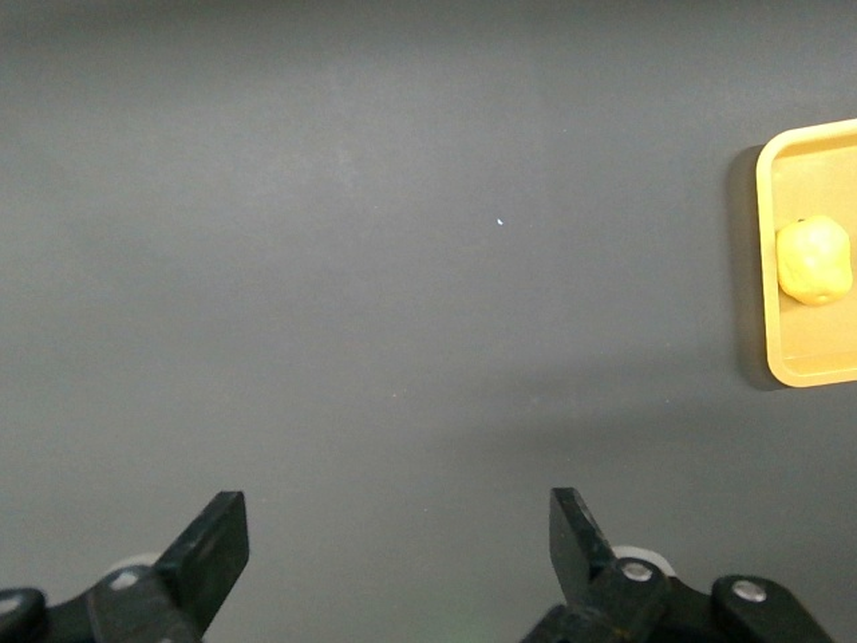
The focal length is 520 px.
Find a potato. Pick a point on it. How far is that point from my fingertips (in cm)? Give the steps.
Where the fingertips would meet: pixel (400, 523), depth ≈ 16.4 cm
Potato: pixel (813, 261), depth ≈ 50.3 cm
Forward = object depth - fingertip depth = 50.3 - 16.4 = 33.9 cm
Right of the fingertips ≈ 38.3 cm
Down from the fingertips ≈ -12.6 cm
Straight-line distance = sqrt(forward^2 + right^2 + down^2) = sqrt(33.9^2 + 38.3^2 + (-12.6)^2) = 52.7 cm
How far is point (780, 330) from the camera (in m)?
0.56
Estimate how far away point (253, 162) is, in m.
0.56
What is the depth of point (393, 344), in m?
0.59
